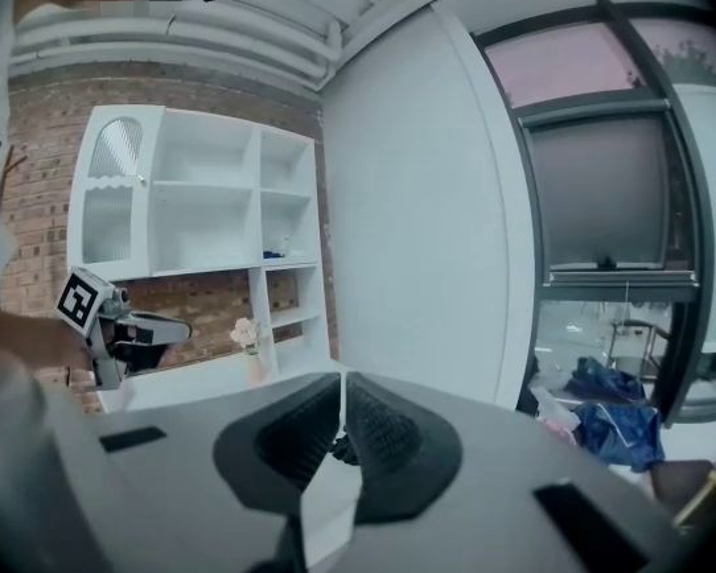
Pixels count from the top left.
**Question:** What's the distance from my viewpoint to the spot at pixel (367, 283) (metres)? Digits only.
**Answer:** 1.173

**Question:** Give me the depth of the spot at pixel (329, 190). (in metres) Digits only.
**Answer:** 1.304

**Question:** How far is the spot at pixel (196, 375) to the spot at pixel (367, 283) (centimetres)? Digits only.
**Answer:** 101.3

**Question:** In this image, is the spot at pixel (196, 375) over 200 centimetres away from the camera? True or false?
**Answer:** false

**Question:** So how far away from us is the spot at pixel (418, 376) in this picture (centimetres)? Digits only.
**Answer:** 100.1

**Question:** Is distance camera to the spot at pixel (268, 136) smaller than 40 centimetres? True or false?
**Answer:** false

